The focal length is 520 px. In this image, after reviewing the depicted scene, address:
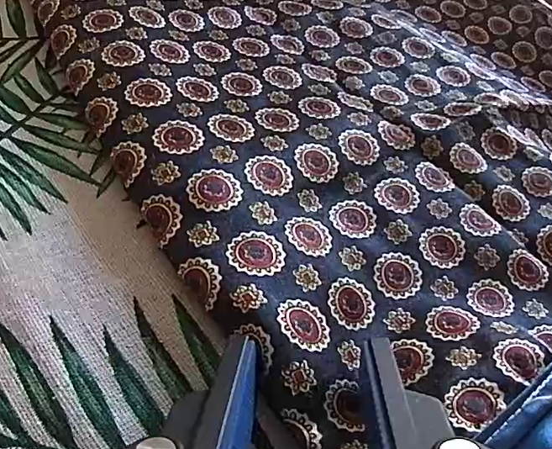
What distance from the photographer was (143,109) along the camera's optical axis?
0.16m

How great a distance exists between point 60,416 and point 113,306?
0.03 m

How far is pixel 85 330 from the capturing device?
0.391ft

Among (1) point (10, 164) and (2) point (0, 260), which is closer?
(2) point (0, 260)

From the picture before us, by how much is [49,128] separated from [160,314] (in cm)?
7.9

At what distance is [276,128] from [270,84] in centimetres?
2.5

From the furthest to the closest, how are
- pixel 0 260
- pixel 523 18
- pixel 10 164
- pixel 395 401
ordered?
pixel 523 18, pixel 10 164, pixel 0 260, pixel 395 401

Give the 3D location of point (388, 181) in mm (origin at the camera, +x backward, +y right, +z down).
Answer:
(-163, 36, -14)

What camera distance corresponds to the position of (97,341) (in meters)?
0.12

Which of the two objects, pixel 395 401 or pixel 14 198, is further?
pixel 14 198

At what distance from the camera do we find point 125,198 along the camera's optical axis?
0.15 m

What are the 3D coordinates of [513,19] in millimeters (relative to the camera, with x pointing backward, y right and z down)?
(-266, 138, -122)

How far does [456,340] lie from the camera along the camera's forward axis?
0.421ft

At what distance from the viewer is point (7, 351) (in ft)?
0.36

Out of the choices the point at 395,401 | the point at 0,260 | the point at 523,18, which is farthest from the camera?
the point at 523,18

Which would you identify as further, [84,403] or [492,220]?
[492,220]

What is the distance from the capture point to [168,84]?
6.59 inches

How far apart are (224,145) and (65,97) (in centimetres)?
6.6

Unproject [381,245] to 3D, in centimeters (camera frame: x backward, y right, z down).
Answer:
(-14.6, 3.0, 0.6)

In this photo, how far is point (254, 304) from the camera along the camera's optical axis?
124mm

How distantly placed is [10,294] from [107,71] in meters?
0.09

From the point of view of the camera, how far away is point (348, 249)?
0.466 feet

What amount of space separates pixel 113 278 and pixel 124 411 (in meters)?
0.04
